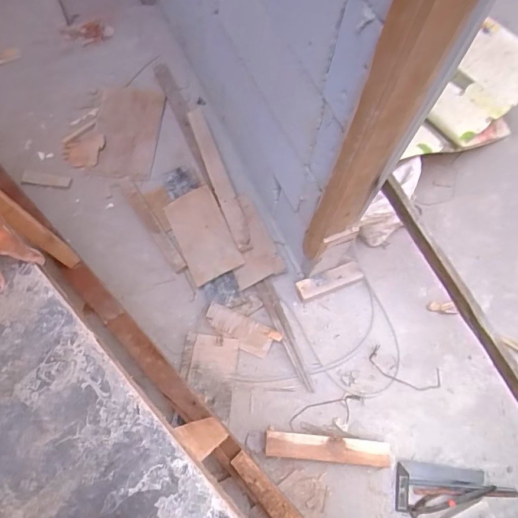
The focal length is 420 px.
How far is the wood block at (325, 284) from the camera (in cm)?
119.6
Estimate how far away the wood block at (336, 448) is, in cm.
104.9
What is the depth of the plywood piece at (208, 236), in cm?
121.8
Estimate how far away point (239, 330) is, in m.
1.144
